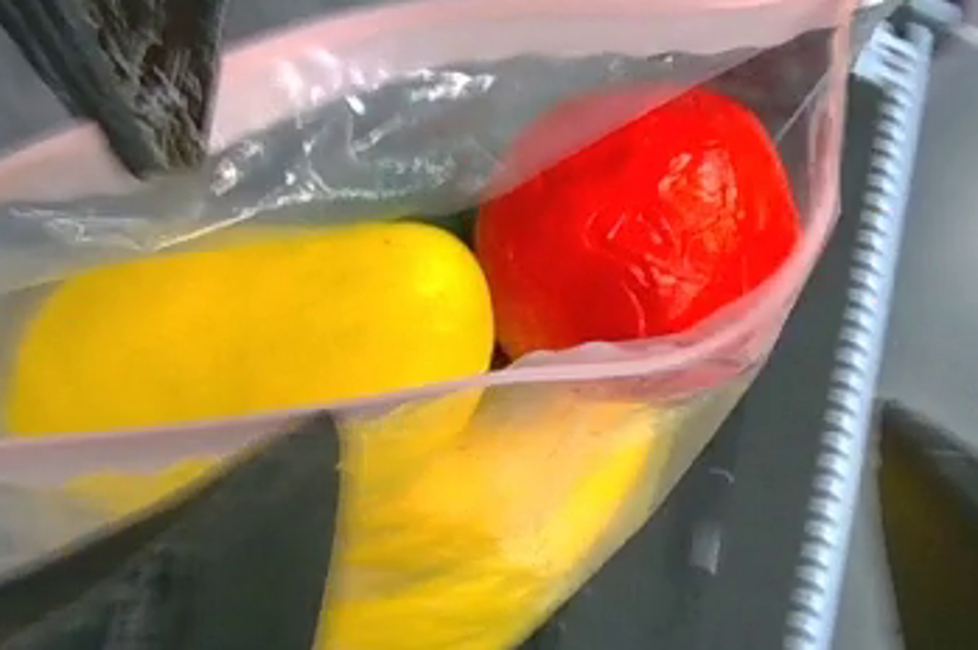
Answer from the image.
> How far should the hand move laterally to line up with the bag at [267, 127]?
left by 5.9 cm
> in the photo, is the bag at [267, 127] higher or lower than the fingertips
higher
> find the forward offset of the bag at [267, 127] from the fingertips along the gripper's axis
6.3 cm
